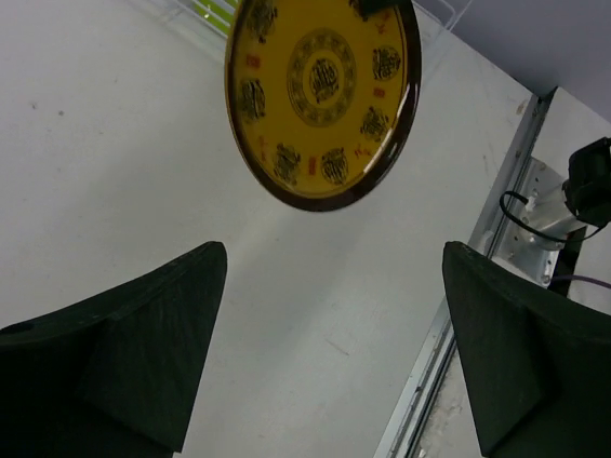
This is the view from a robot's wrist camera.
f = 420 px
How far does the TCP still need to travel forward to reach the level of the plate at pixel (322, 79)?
roughly 5.2 inches
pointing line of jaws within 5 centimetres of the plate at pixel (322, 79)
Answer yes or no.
yes
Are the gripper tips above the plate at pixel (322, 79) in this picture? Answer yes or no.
no
